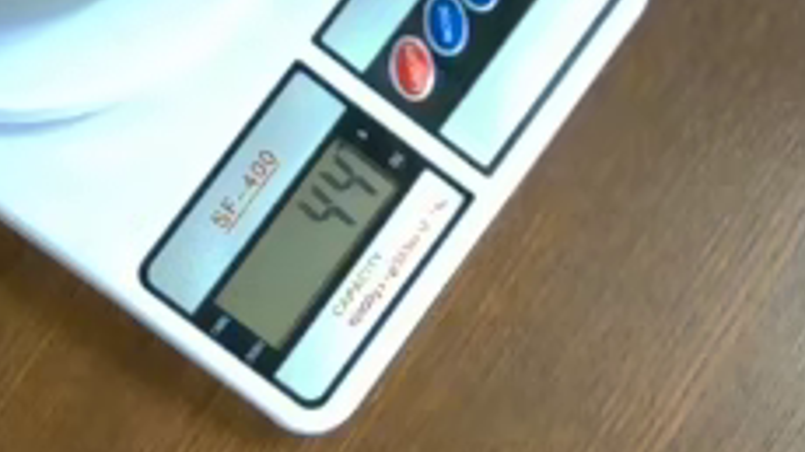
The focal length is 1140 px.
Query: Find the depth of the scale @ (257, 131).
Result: about 28.0 cm
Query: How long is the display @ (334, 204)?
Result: about 5.2 cm
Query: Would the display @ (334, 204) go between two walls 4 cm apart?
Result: yes
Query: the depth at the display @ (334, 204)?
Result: about 28.1 cm
